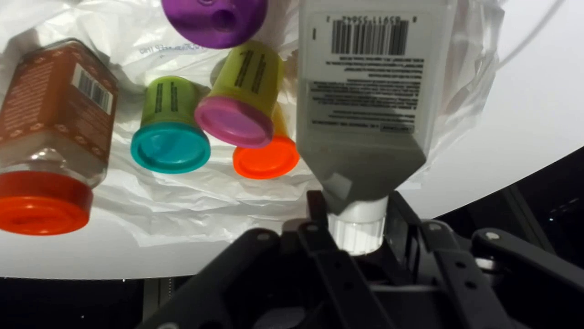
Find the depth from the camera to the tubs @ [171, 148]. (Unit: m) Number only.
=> 0.225
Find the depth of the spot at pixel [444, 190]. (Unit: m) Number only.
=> 0.518
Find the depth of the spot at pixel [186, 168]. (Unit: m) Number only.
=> 0.242
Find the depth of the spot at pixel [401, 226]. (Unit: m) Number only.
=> 0.140
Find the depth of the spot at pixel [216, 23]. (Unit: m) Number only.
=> 0.150
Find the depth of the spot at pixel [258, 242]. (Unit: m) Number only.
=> 0.115
